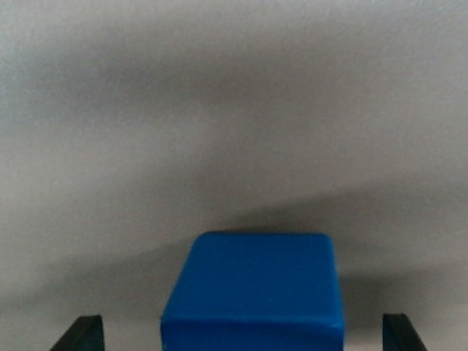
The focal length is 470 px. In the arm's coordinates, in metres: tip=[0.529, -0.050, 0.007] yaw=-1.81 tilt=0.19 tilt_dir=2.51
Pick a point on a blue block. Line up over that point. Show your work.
Blue block: pixel (252, 318)
Spot straight below the gripper: (241, 321)
Gap right in the image: about 0.008 m
Gap up in the image: about 0.026 m
Image right, in the arm's axes = (cos(yaw), sin(yaw)) = (cos(-1.81), sin(-1.81)) = (-0.237, -0.972)
Image up, in the arm's axes = (-sin(yaw), cos(yaw)) = (0.972, -0.237)
Move = gap right * image right + gap up * image up = 0.008 * (-0.237, -0.972) + 0.026 * (0.972, -0.237) = (0.023, -0.014) m
Goal = tip + move = (0.529, -0.050) + (0.023, -0.014) = (0.552, -0.064) m
Length of the move = sqrt(0.023^2 + (-0.014)^2) = 0.027 m
Lined up to begin with (within 0.02 m)? 0.027 >= 0.02, so no
